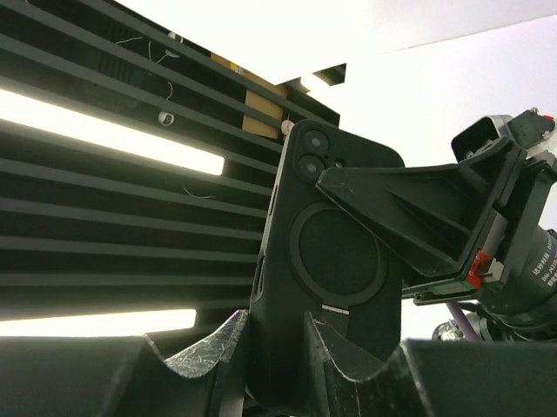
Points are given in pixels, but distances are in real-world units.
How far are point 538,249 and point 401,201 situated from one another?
9.6cm

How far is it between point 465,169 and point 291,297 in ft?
0.354

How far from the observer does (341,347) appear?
88 mm

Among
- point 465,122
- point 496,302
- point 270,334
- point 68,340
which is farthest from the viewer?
point 465,122

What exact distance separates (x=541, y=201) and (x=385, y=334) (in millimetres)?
107

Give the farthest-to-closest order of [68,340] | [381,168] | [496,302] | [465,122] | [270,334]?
1. [465,122]
2. [496,302]
3. [381,168]
4. [270,334]
5. [68,340]

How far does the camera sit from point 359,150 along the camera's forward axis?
0.172 meters

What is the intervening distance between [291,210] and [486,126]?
13.2cm

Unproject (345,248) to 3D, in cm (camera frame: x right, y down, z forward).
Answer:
(3.1, 1.9, 15.7)

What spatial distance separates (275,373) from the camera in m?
0.119

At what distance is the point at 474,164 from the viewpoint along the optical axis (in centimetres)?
17.2

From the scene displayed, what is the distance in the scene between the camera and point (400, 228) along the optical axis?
15.8 cm

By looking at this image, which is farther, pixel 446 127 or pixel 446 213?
pixel 446 127

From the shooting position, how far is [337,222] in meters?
0.159

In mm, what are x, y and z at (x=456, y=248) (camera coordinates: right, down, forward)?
(86, 20, 163)

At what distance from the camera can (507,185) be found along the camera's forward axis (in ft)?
0.548

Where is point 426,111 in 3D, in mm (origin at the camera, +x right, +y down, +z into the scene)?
(295, -190, 674)

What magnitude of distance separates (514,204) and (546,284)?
65 mm

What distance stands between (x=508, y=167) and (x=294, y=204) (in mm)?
110

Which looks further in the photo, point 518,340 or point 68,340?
point 518,340

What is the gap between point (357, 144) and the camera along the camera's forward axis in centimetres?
17.2

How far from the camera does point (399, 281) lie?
162 mm

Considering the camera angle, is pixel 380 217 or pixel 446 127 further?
pixel 446 127
